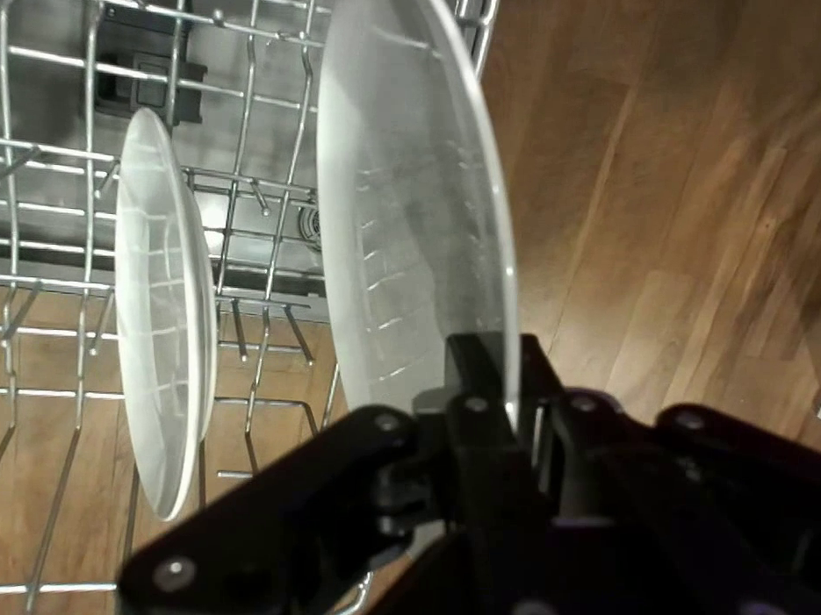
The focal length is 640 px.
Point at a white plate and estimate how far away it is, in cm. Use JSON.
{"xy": [163, 273], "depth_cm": 32.4}
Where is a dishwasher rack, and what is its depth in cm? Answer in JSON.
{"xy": [11, 156], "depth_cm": 35.4}
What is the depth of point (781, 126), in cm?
116.5
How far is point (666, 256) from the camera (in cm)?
121.1
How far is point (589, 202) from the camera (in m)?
1.13
